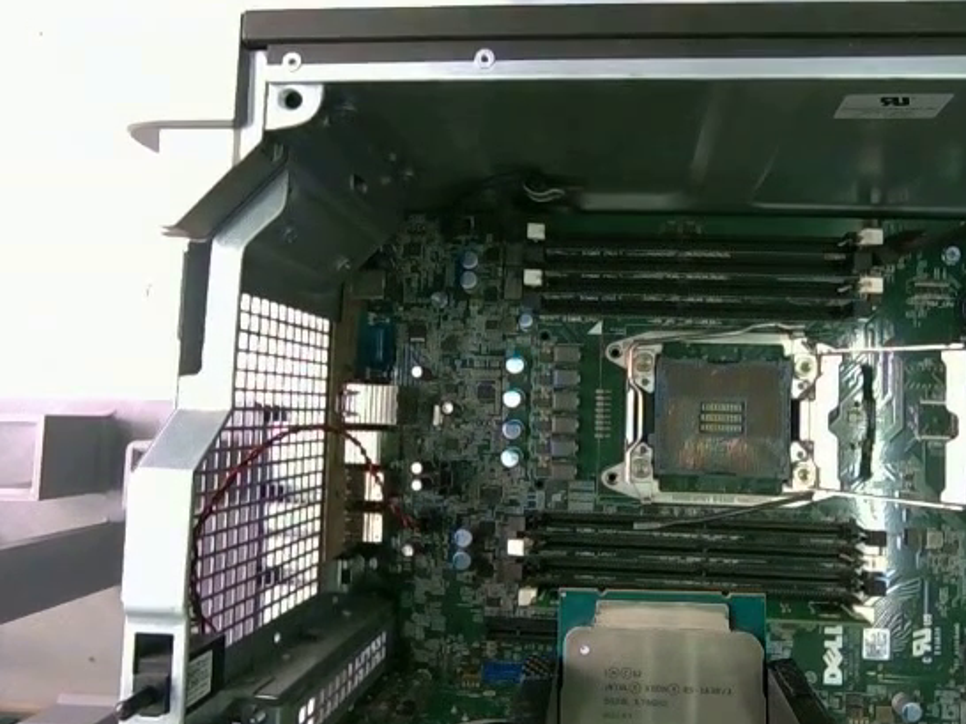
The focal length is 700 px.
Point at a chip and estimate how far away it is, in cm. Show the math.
Position in the image: (720, 415)
Edge pixels: (653, 417), (789, 421)
Apparent span = √((789 - 653)² + (421 - 417)²) = 136 px
Physical span ≈ 5.9 cm
Distance = focal length × physical span / apparent span = 700 × 5.9 / 136 = 30.4 cm
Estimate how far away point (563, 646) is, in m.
0.144
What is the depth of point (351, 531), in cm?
30.1
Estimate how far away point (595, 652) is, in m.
0.142
